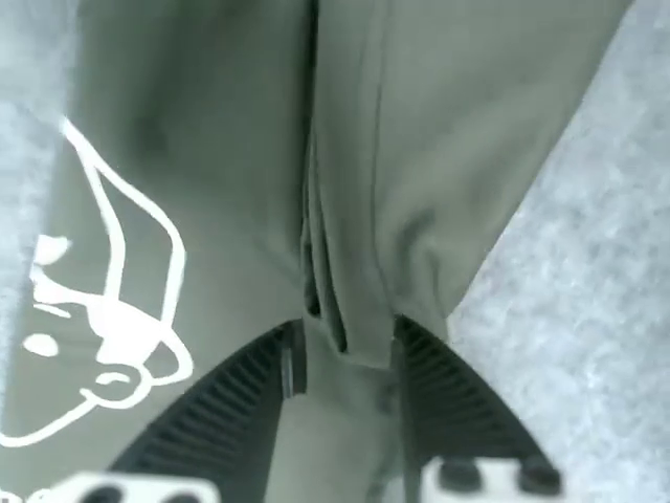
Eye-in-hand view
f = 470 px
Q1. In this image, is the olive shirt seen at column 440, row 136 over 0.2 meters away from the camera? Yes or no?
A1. No

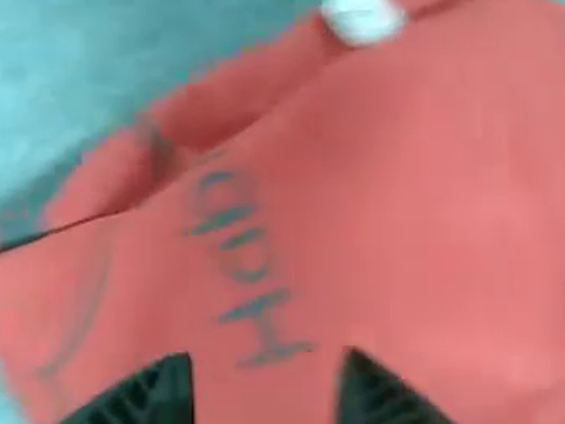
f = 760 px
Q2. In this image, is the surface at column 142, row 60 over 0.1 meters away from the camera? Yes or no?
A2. Yes

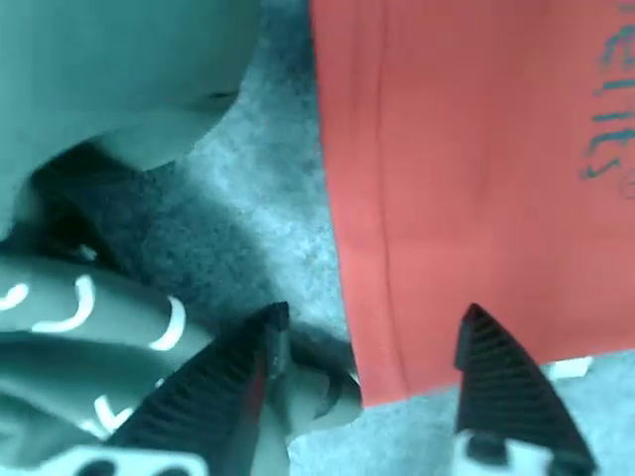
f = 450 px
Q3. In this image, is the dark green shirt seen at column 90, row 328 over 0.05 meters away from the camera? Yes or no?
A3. Yes

